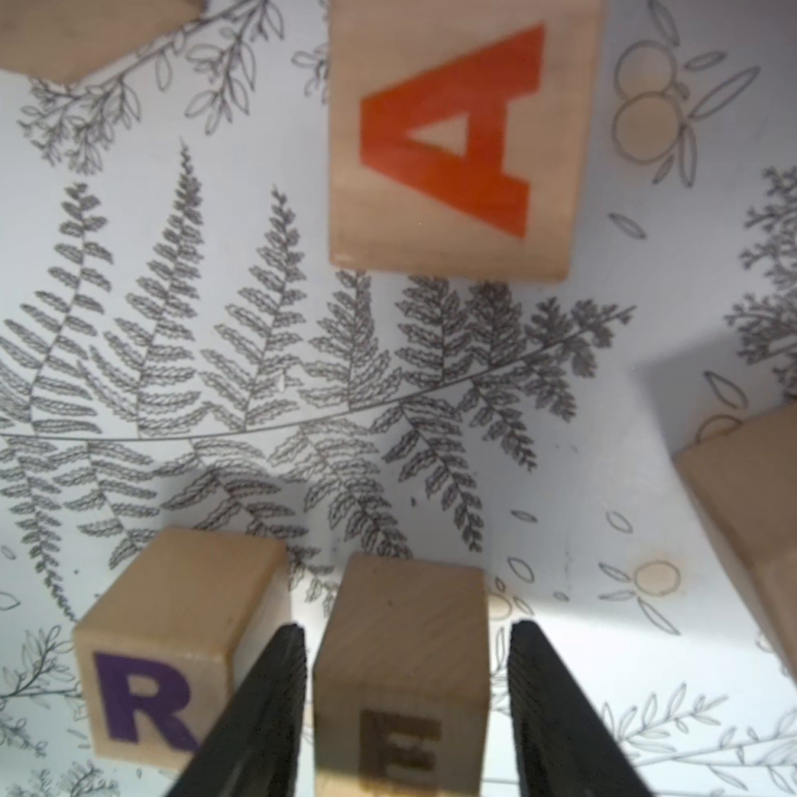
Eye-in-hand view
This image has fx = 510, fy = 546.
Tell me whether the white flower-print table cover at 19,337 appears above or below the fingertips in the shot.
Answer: above
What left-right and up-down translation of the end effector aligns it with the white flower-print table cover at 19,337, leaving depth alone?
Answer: left: 3.2 in, up: 1.7 in
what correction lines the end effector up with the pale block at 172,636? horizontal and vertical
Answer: left: 1.6 in, up: 0.3 in
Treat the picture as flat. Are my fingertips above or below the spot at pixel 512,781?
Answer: above
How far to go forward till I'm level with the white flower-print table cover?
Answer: about 1.3 in
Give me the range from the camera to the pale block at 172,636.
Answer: about 3.5 in
